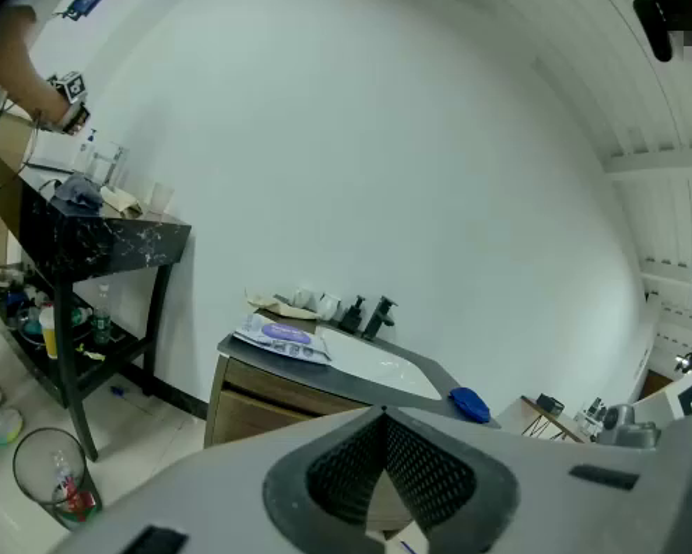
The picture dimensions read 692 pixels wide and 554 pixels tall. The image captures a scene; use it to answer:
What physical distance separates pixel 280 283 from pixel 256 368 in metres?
0.475

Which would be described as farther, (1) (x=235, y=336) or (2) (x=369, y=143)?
(2) (x=369, y=143)

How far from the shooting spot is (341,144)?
771 mm

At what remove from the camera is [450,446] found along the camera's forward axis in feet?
0.166

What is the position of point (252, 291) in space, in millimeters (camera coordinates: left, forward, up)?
(362, 798, -51)

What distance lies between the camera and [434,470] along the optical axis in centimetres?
5.1

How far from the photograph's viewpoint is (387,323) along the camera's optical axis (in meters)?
0.702

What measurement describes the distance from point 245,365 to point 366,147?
0.833m

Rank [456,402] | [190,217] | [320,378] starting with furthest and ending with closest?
[190,217] → [456,402] → [320,378]

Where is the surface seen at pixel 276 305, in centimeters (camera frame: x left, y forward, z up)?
(20.4, 60.6, -8.0)

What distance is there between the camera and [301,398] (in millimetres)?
372

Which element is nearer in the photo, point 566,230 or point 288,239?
point 288,239

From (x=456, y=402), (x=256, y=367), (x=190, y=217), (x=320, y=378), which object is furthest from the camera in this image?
(x=190, y=217)

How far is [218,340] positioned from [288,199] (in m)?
0.626

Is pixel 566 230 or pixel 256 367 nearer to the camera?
pixel 256 367

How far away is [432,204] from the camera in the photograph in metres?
0.818

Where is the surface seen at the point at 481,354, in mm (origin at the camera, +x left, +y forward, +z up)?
(-717, 928, -404)

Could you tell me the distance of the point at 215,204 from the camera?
29.42 inches

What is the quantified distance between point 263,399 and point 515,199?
4.209 feet

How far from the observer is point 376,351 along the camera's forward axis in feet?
2.474

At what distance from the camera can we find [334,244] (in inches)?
31.76

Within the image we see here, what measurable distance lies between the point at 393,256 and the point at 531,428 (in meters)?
1.802

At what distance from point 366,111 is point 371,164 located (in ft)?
0.788
